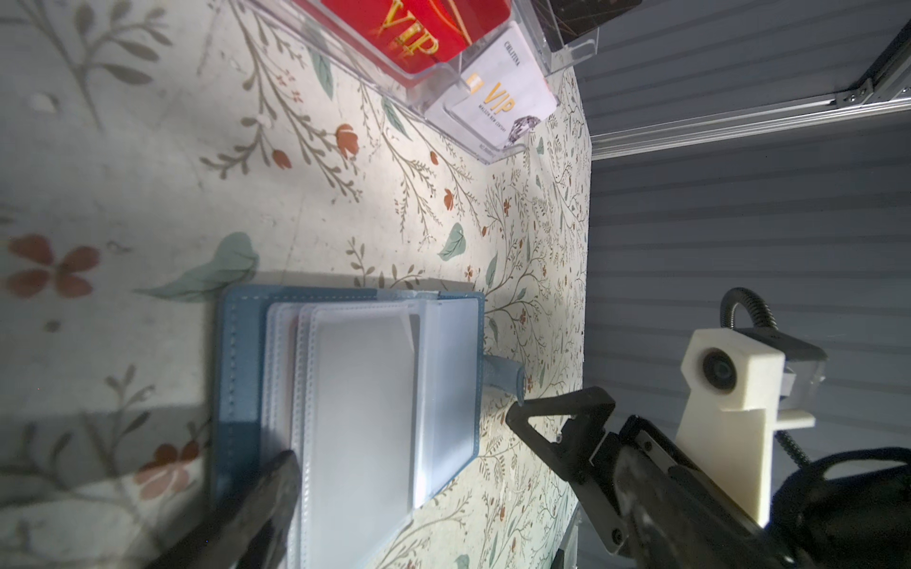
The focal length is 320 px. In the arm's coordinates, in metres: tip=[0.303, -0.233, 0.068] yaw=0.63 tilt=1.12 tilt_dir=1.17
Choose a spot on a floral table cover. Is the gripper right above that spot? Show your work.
Floral table cover: pixel (204, 162)
Spot straight below the gripper: (347, 437)
Gap right in the image ≈ -0.041 m
Gap up in the image ≈ 0.082 m
Image right, in the arm's axes = (cos(yaw), sin(yaw)) = (cos(0.63), sin(0.63)) = (0.808, 0.589)
Image up, in the arm's axes = (-sin(yaw), cos(yaw)) = (-0.589, 0.808)
Move = gap right × image right + gap up × image up = -0.041 × (0.808, 0.589) + 0.082 × (-0.589, 0.808) = (-0.081, 0.042) m
Target = tip + move = (0.303, -0.233) + (-0.081, 0.042) = (0.222, -0.191) m
Length of the move = √((-0.081)² + 0.042²) = 0.091 m
Lined up (within 0.02 m)? 0.091 ≥ 0.02, so no
